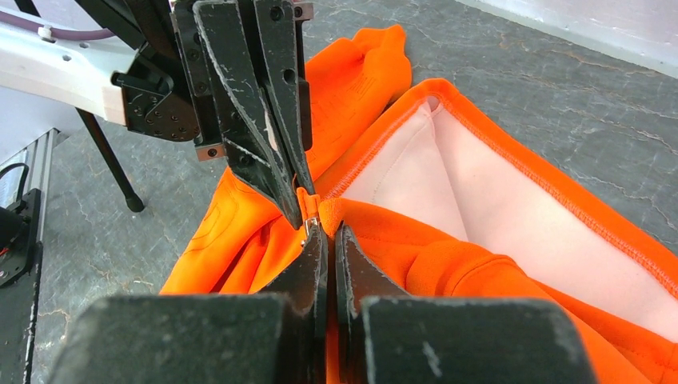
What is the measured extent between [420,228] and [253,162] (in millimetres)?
107

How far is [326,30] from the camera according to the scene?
554 millimetres

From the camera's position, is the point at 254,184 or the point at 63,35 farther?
the point at 63,35

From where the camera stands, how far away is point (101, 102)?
0.941 ft

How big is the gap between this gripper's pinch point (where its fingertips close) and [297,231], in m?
0.195

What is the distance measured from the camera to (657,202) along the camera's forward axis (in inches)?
9.98

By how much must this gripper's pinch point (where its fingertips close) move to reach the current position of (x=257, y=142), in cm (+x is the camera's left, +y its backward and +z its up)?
(4.4, -4.9, 4.6)

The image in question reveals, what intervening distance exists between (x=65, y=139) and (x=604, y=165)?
35.98 inches

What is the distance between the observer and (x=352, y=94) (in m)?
0.416

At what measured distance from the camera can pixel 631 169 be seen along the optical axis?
0.273m

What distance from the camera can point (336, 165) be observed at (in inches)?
14.03

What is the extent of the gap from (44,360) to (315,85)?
17.76 inches

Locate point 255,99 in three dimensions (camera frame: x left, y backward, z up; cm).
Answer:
(4.3, -18.2, 4.9)

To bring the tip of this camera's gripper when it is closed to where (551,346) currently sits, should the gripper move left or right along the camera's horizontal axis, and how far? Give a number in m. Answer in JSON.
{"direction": "right", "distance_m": 0.021}

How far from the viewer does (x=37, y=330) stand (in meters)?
0.428

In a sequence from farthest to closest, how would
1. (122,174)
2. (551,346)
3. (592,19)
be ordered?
1. (122,174)
2. (592,19)
3. (551,346)

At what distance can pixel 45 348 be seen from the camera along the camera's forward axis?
0.406 m

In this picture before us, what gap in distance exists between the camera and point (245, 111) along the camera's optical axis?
179 mm

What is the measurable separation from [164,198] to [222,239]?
0.183 meters

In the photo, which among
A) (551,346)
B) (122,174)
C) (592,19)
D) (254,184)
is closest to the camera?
(551,346)

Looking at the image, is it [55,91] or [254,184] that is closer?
[254,184]

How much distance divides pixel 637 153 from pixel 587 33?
16.1 cm

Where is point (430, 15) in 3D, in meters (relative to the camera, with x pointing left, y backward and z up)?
(-0.129, -0.476, 0.246)

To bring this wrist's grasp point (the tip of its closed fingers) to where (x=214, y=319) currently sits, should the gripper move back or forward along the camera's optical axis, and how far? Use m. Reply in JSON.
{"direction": "back", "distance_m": 0.116}

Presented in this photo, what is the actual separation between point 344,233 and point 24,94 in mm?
891

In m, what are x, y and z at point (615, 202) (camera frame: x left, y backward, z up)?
(-0.214, -0.264, -0.007)

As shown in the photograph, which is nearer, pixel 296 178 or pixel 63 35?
pixel 296 178
